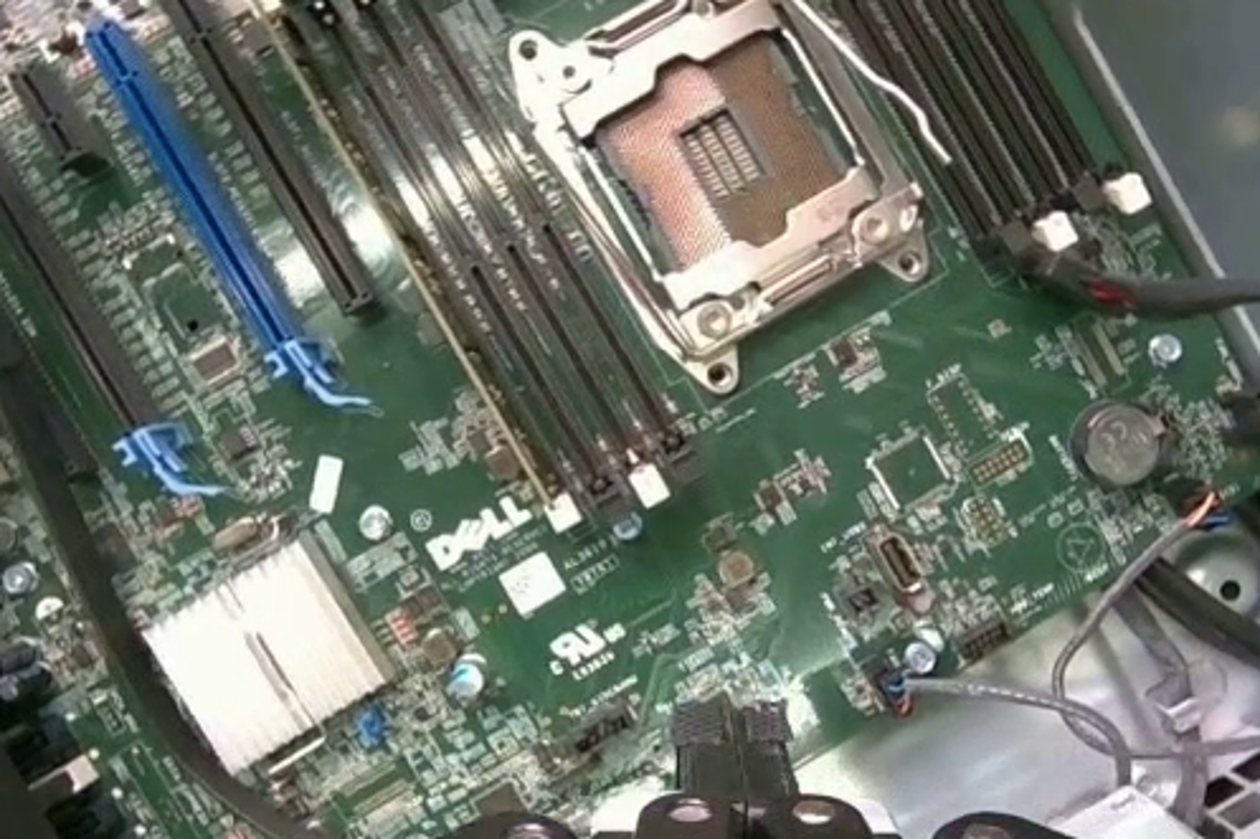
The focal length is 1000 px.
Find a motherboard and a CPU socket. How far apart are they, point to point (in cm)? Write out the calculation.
Motherboard: at (480, 226), depth: about 24.8 cm
CPU socket: at (711, 133), depth: about 24.9 cm
Gap across the image: about 6.2 cm
Depth gap = 24.9 - 24.8 = 0.1 cm
Distance = sqrt(gap across the image^2 + depth gap^2) = sqrt(6.2^2 + 0.1^2) = 6.2 cm
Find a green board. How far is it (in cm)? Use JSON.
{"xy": [901, 406], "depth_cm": 25.3}
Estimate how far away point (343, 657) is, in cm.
23.8
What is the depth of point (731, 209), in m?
0.248
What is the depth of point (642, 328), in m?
0.251
